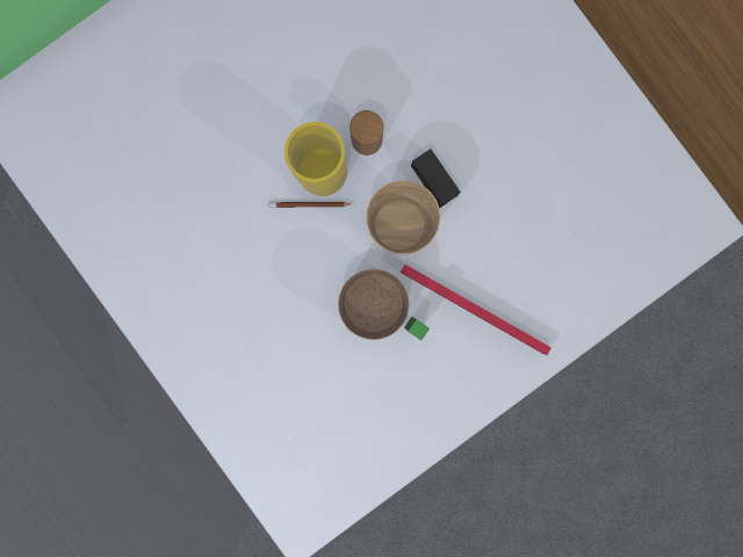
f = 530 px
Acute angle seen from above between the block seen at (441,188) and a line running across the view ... 56 deg
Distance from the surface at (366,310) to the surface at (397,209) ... 144 mm
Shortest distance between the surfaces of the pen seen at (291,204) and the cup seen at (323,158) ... 8 mm
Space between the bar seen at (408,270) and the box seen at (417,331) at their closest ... 44 mm
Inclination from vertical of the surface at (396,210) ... 90 deg
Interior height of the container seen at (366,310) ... 60 mm
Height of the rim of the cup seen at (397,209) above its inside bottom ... 76 mm
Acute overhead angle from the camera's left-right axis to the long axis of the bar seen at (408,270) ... 30 deg
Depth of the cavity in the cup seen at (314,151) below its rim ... 96 mm
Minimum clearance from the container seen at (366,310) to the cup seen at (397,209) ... 23 mm
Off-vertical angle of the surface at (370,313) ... 90 deg
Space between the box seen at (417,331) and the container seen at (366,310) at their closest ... 9 mm
